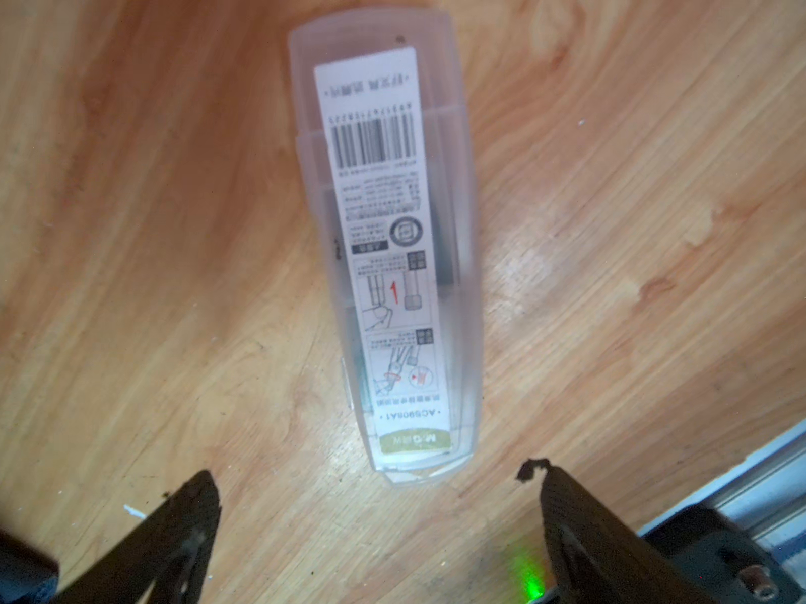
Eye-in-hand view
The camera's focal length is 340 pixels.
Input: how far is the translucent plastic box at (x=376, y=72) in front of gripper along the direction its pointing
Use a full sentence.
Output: Looking down the gripper's axis, the fingertips are behind the translucent plastic box at (x=376, y=72) by 3.5 cm.
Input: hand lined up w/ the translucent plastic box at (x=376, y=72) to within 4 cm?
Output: no
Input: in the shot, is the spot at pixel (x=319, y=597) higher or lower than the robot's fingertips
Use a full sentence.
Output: In the shot, the spot at pixel (x=319, y=597) appears lower than the robot's fingertips.
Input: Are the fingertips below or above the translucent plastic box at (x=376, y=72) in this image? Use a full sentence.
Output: In the image, the fingertips are below the translucent plastic box at (x=376, y=72).
